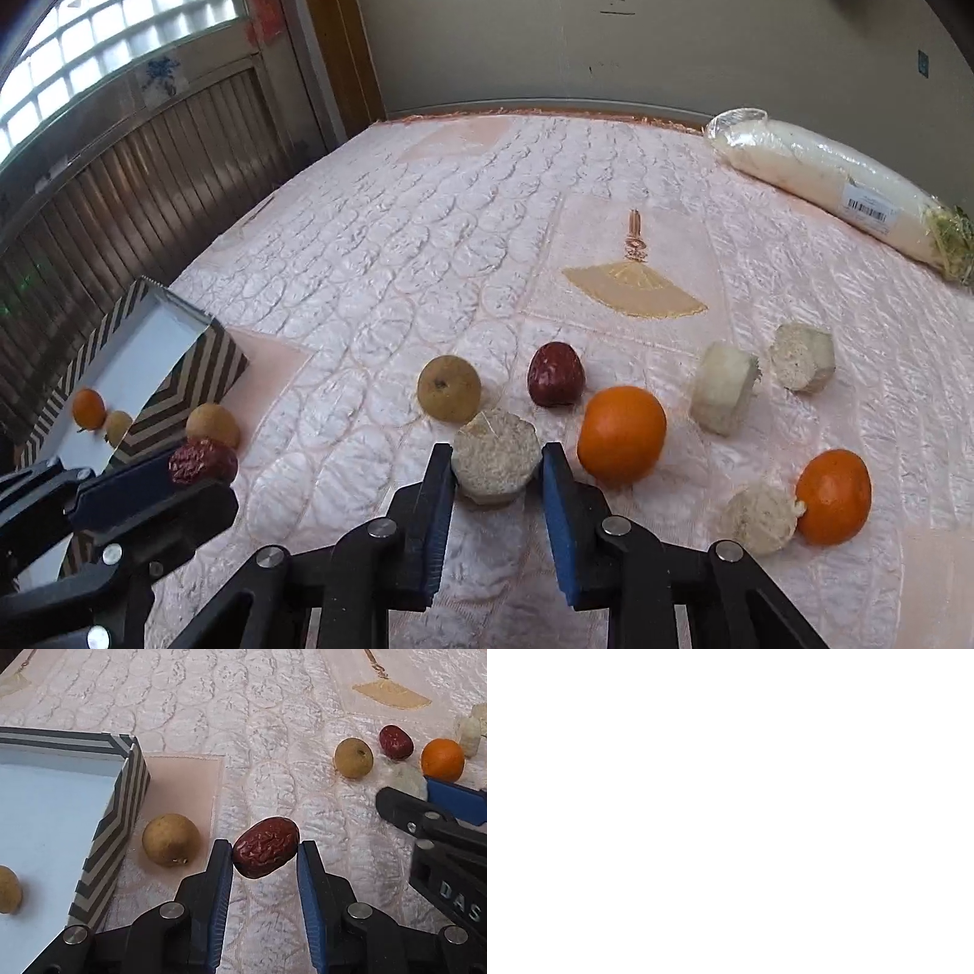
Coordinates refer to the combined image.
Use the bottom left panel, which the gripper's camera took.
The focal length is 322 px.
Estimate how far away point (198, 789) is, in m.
0.186
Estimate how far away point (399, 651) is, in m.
0.319
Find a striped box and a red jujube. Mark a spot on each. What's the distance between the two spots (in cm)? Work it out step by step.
Striped box: pixel (120, 793), depth ≈ 14.4 cm
Red jujube: pixel (266, 854), depth ≈ 11.5 cm
Offset in the image plane ≈ 7.2 cm
Depth offset = 14.4 - 11.5 = 2.9 cm
Distance = sqrt(offset in the image plane^2 + depth offset^2) = sqrt(7.2^2 + 2.9^2) = 7.8 cm
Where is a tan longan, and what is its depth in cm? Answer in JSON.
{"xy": [1, 888], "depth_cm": 11.4}
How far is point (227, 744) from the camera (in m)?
0.210
